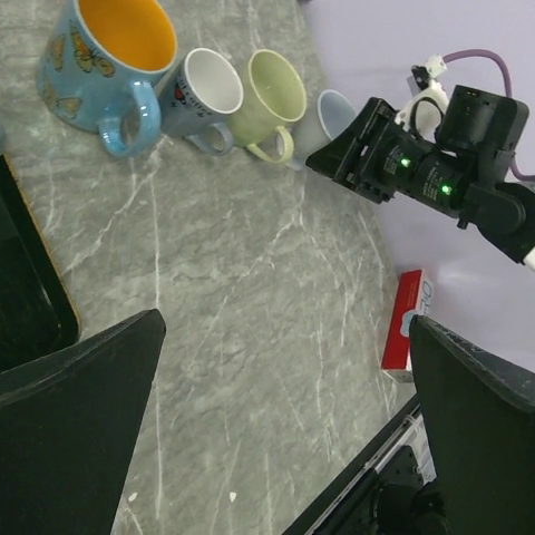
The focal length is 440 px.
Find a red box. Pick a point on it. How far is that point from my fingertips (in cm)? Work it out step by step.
Where the fingertips would meet: pixel (284, 322), depth: about 14.9 cm
Red box: pixel (416, 289), depth: about 71.7 cm
Forward = object depth - fingertip depth = 71.7 - 14.9 = 56.8 cm
Right of the fingertips: about 19.4 cm
Down from the fingertips: about 1.3 cm
Straight-line distance = sqrt(forward^2 + right^2 + down^2) = sqrt(56.8^2 + 19.4^2 + 1.3^2) = 60.0 cm
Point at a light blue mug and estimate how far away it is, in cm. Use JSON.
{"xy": [104, 64], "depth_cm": 33.5}
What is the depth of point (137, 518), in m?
0.377
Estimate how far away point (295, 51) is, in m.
0.688
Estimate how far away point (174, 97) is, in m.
0.430
